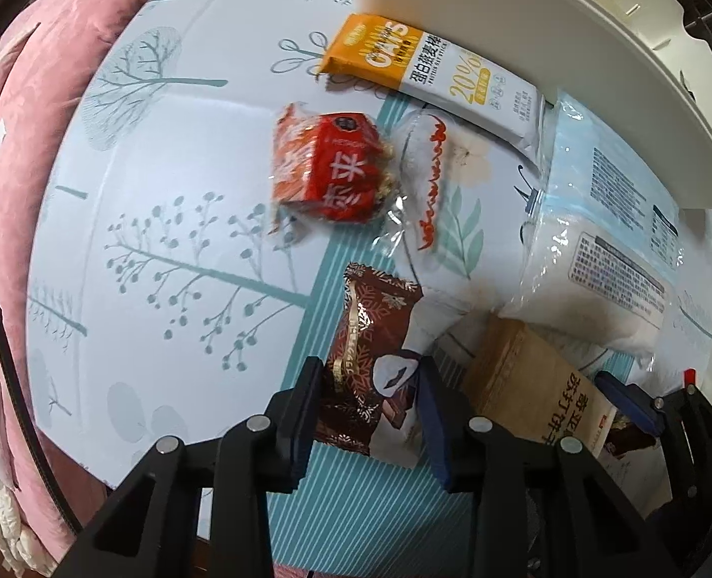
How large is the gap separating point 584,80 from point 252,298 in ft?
0.699

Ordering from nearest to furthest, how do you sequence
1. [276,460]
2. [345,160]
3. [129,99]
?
[276,460] → [345,160] → [129,99]

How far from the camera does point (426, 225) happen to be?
0.455ft

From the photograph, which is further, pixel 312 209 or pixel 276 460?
pixel 312 209

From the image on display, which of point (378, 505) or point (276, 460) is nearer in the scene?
point (276, 460)

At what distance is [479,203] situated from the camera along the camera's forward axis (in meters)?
0.145

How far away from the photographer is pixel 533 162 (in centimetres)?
13.7

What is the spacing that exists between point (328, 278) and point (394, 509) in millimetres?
147

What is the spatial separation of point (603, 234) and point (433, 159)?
99 mm

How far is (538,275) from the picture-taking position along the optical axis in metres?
0.134

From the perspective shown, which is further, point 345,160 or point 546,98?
point 546,98

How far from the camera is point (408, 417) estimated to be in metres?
0.114

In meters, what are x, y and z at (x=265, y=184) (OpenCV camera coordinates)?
(-0.045, -0.052, 0.143)

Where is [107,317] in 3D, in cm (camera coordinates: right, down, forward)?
(-15.2, 1.7, 14.3)

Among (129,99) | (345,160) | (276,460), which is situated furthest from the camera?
(129,99)

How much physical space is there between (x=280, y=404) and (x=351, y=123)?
0.352ft

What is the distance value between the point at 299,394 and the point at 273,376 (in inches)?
2.62

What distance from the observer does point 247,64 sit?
0.450ft

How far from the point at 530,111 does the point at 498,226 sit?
69mm

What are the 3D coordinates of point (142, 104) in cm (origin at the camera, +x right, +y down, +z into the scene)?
(-13.7, -11.7, 13.5)

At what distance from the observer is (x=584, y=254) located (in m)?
0.122

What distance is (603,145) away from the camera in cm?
11.7

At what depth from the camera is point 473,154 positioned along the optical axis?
0.474ft
